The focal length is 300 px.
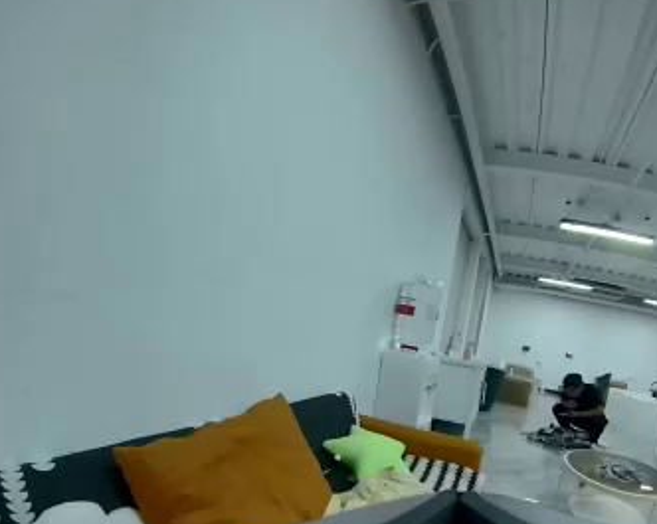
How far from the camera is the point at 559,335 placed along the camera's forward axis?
379.6 centimetres

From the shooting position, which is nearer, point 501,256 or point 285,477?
point 285,477

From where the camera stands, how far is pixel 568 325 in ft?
12.27

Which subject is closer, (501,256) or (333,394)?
(333,394)

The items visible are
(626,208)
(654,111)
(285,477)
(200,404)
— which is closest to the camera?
(285,477)

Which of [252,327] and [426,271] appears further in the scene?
[426,271]

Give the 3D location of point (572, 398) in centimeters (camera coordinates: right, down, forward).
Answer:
(247.9, 134.7, 215.6)

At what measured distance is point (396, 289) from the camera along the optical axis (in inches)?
70.45

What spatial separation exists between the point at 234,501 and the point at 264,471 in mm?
113

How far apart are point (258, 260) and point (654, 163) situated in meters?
3.22

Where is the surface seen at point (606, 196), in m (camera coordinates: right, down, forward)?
(2.950, -0.984, 2.479)

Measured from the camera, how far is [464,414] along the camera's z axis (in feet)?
7.51

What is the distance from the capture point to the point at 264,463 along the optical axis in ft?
2.12

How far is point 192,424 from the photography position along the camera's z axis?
738 millimetres

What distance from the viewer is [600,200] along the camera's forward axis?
102.20 inches

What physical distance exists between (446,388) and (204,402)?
7.556 feet

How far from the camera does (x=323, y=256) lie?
3.940ft

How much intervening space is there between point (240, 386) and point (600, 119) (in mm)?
2906

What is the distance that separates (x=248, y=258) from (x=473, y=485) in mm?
1156

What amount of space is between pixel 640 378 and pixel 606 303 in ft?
4.82

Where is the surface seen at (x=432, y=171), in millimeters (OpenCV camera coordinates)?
(694, -678, 2105)

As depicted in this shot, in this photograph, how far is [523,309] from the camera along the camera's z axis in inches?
167.71

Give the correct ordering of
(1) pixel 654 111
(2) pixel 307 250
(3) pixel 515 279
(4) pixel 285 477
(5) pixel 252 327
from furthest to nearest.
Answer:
1. (3) pixel 515 279
2. (1) pixel 654 111
3. (2) pixel 307 250
4. (5) pixel 252 327
5. (4) pixel 285 477
